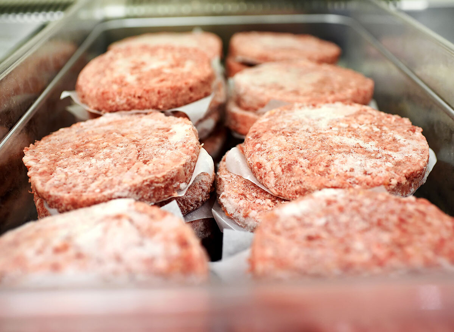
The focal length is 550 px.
<question>Where along the depth axis is the frozen meat patty @ x=113, y=159, counting from the camera? Tell me briefly.</question>
<answer>Around 34.0 cm.</answer>
<question>Where along the depth axis is the paper between patty @ x=188, y=109, counting from the camera? Tell me briefly.</question>
<answer>Around 41.7 cm.</answer>
<question>Where along the depth axis is the white wax paper divider @ x=247, y=173, counting from the camera? Tell me briefly.</question>
<answer>Around 36.4 cm.</answer>
<question>Where along the depth axis is the raw hamburger patty @ x=335, y=150, counting from the camera? Tell me briefly.</question>
<answer>Around 34.8 cm.</answer>
<question>Where along the depth axis is the spot at x=178, y=24, counting from the camera? Tell me briefly.</question>
<answer>Around 59.7 cm.</answer>
<question>Where along the depth axis is the spot at x=330, y=89, counting from the camera? Tell me briefly.</question>
<answer>Around 43.9 cm.</answer>
<question>Estimate the camera's range to the spot at x=267, y=87. Answer in a sentence.</question>
<answer>It's 44.5 cm away.</answer>
